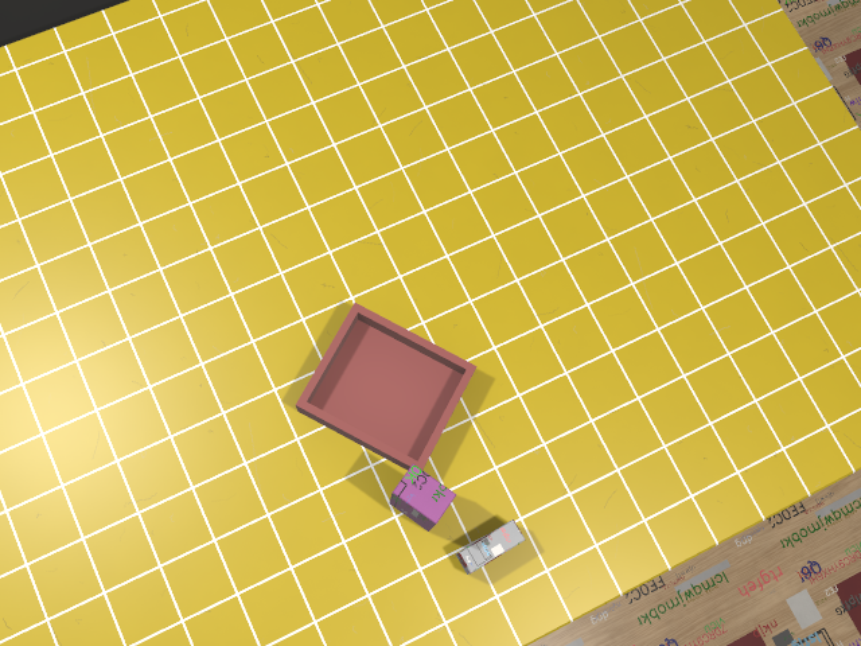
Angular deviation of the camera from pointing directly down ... 16°
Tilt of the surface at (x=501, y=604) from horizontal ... 0°
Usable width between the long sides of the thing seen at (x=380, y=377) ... 9.1 centimetres
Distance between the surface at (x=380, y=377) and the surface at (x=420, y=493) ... 14.3 centimetres
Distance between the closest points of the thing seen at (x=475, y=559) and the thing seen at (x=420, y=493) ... 3.0 centimetres
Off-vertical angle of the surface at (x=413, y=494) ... 89°
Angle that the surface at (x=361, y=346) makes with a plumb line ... 90°
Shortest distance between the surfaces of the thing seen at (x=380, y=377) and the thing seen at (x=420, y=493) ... 0.5 centimetres
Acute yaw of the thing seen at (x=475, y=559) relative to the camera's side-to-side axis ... 31°
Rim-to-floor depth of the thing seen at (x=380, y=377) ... 2.3 centimetres
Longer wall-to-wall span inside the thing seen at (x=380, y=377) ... 10.8 centimetres
